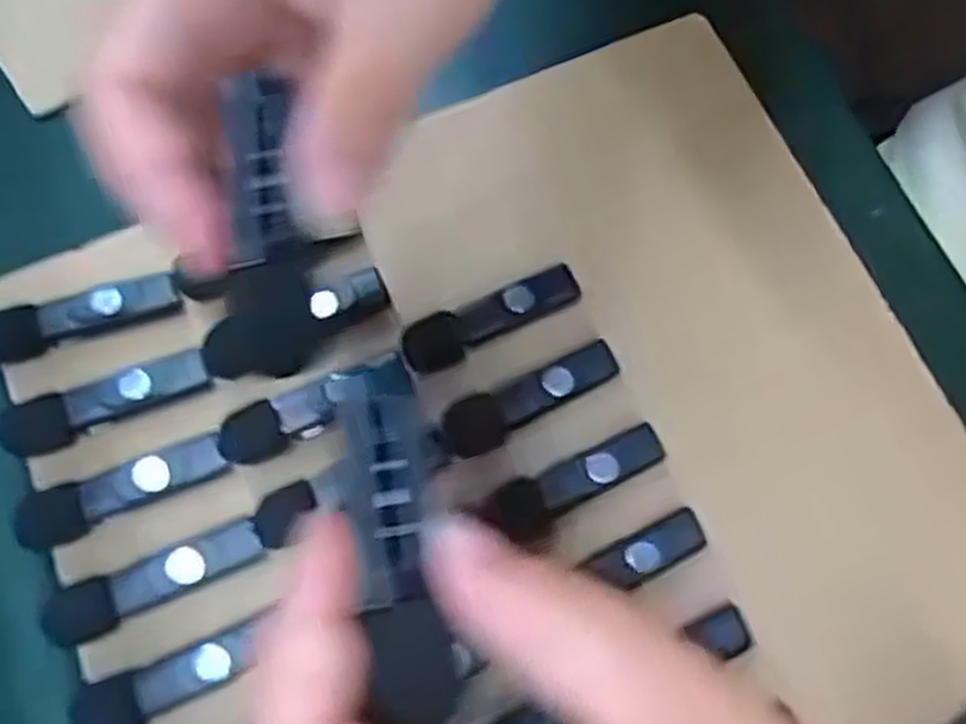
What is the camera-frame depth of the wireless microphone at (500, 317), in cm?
32.6
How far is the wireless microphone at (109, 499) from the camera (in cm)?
29.5
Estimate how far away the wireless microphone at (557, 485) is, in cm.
31.0
